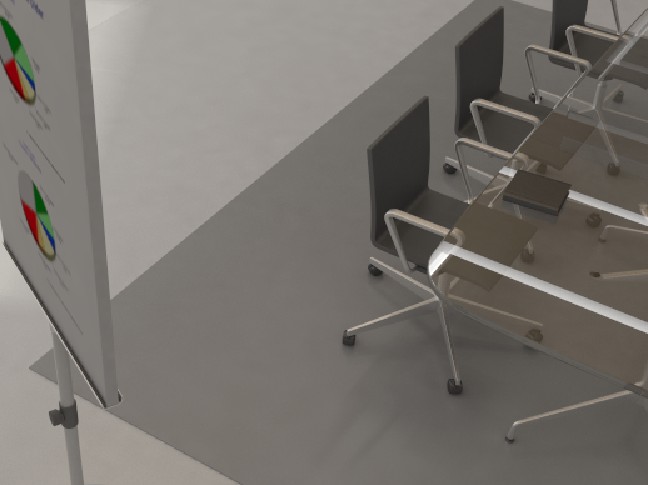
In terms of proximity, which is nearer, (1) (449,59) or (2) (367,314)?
(2) (367,314)

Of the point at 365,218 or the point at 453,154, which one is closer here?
the point at 365,218

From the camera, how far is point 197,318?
4.15 m

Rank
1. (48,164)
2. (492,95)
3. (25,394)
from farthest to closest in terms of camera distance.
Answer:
(492,95)
(25,394)
(48,164)

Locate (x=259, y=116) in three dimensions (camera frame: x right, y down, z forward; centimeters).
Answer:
(-31, -60, 532)

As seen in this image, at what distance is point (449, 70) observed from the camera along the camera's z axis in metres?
5.76

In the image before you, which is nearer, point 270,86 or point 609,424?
point 609,424

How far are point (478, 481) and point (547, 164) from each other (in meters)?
1.09

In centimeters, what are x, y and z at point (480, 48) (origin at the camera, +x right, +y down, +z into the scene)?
(62, -78, 446)

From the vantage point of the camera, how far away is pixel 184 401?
12.5 ft

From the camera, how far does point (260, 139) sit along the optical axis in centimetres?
516

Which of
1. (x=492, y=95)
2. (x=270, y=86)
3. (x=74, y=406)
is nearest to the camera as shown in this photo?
(x=74, y=406)

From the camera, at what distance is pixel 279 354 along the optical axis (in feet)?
13.2

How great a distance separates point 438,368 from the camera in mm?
4019

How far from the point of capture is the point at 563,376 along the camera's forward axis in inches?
158

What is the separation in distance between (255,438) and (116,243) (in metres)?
1.19

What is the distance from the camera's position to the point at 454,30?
6.12 m

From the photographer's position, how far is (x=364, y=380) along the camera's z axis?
3.95m

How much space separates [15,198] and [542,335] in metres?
1.48

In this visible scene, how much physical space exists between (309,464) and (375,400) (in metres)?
0.38

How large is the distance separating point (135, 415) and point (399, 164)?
1258 mm

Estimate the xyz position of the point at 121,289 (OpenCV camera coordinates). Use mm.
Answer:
(-783, 182, 4265)

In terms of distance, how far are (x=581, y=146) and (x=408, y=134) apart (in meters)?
0.60
